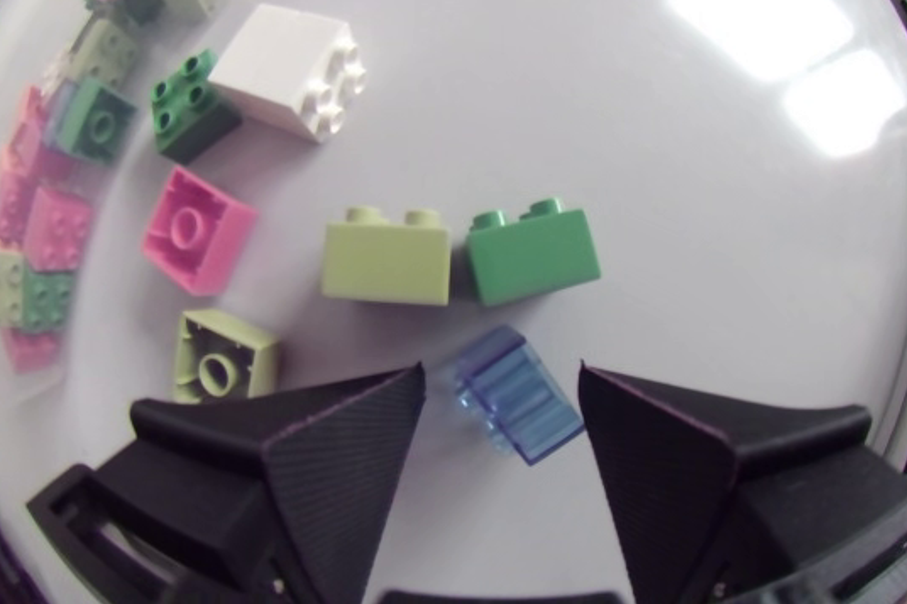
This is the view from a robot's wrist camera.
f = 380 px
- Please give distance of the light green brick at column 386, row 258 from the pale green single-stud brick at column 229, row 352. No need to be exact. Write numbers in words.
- Six centimetres.
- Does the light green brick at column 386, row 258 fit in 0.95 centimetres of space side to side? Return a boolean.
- False
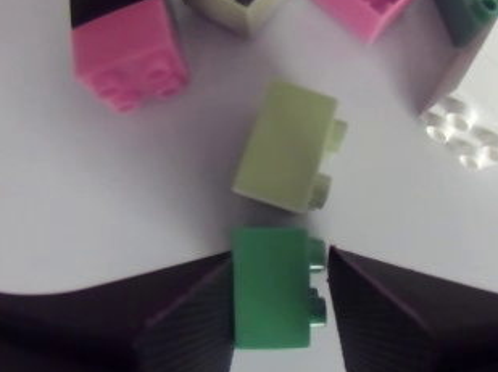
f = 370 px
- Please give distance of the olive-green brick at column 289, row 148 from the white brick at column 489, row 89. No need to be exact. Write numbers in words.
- Six centimetres.
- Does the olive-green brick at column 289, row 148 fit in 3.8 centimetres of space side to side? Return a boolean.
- True
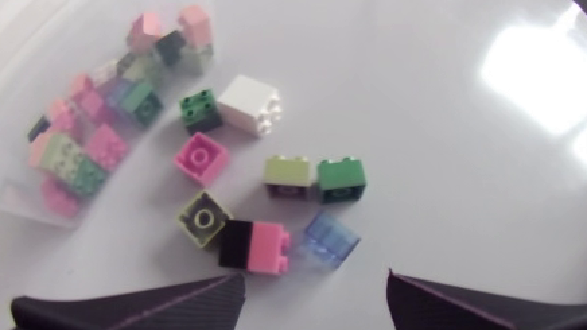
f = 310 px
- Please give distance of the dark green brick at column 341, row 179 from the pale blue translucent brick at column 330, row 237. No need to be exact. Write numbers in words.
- Four centimetres.
